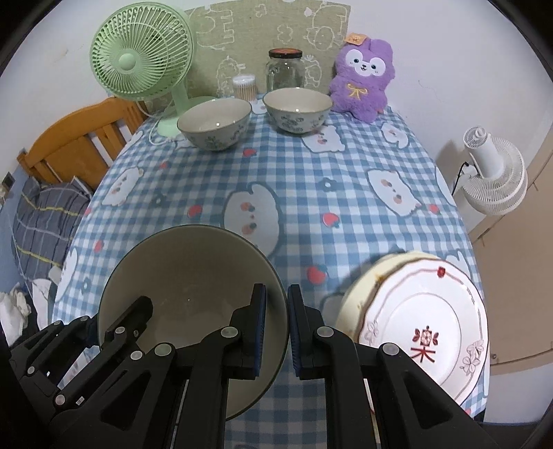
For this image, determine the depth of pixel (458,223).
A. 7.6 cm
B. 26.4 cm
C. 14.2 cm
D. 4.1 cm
B
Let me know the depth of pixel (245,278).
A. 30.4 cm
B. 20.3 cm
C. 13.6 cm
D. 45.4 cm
C
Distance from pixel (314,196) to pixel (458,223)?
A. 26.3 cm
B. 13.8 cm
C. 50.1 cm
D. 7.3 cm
A
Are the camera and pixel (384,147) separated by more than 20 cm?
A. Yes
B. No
A
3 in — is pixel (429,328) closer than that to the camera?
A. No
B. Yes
A
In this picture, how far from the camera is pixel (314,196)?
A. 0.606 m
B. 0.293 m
B
